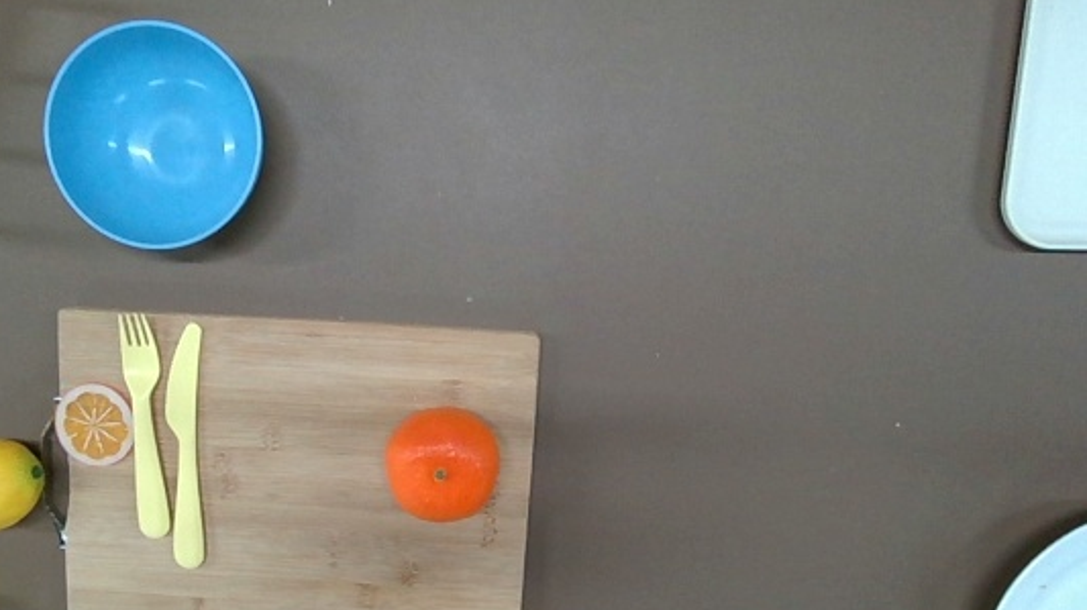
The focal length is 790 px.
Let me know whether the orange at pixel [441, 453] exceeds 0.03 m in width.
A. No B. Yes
B.
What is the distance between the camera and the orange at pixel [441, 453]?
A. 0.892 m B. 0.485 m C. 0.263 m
B.
